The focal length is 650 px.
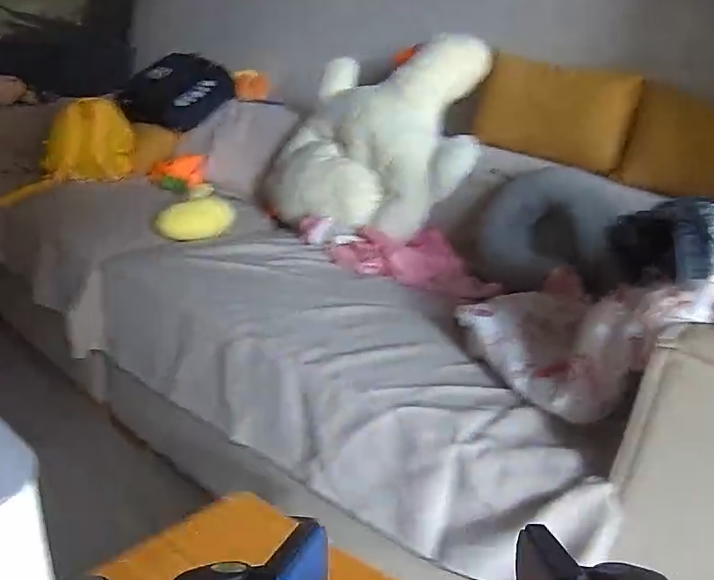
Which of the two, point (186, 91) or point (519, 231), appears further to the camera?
point (186, 91)

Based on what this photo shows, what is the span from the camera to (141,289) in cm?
120.8

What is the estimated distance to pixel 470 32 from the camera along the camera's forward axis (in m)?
1.630

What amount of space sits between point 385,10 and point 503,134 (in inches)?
24.04

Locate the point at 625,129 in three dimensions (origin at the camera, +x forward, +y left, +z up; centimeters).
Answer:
(134.5, -58.4, 37.3)

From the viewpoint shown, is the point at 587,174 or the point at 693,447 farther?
the point at 587,174

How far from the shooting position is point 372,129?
4.706 ft

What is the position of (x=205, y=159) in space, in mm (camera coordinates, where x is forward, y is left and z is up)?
(1918, 457, 400)

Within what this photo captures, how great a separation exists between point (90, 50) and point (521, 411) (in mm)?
2330

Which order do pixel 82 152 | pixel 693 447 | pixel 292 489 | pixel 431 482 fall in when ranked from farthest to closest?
pixel 82 152
pixel 292 489
pixel 431 482
pixel 693 447

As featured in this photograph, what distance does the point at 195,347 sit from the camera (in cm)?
110.3

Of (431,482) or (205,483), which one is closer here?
(431,482)

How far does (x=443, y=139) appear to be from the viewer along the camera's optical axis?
4.526 feet

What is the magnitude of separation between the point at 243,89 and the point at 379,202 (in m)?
0.879

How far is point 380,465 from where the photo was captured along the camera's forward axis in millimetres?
850

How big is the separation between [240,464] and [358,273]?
42.7 cm

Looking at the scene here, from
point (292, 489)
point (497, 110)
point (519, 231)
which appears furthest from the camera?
point (497, 110)

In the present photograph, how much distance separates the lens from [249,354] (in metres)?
1.008

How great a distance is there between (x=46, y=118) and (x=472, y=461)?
198.9 centimetres

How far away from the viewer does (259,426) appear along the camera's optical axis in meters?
1.015

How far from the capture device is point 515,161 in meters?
1.353

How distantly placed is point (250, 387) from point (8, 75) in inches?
75.10

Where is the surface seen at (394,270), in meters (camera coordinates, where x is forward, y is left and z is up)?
(1.277, -0.073, 0.038)
